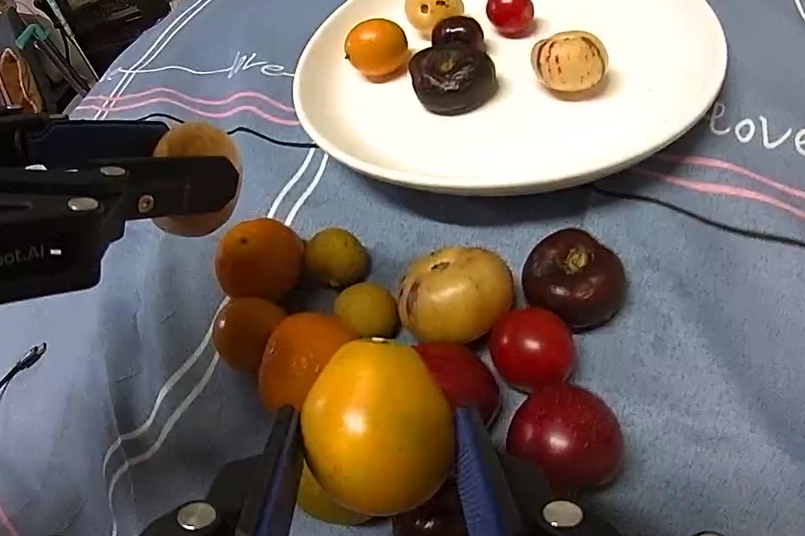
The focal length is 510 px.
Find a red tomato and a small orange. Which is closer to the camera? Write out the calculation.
Red tomato: pixel (533, 352), depth ≈ 16.8 cm
Small orange: pixel (262, 256), depth ≈ 22.9 cm
Compare the depths: 16.8 < 22.9
Answer: red tomato
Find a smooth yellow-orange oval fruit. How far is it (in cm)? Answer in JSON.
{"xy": [377, 420], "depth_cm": 10.2}
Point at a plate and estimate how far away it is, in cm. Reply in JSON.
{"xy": [528, 140], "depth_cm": 23.9}
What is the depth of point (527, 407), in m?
0.155
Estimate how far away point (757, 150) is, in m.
0.194
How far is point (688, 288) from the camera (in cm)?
17.8
